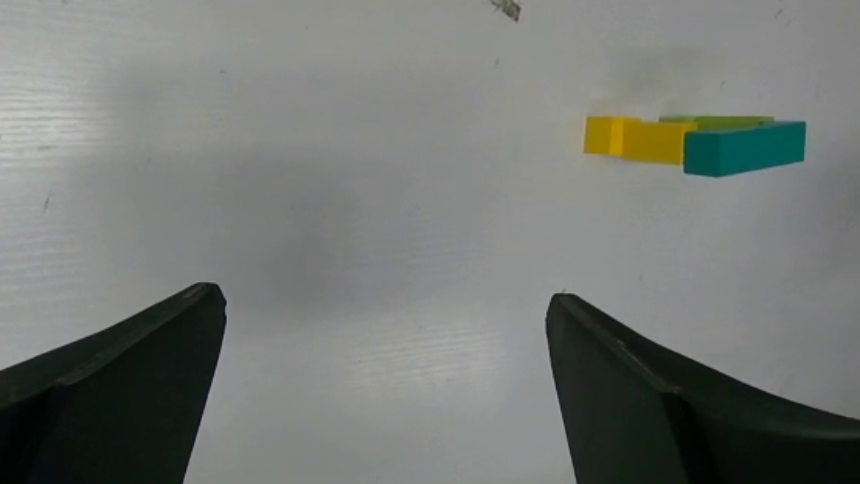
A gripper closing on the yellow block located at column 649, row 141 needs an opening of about 2.4 cm.
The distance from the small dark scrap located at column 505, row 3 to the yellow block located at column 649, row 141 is 12.5 cm.
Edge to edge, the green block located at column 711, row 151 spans 2.4 cm.
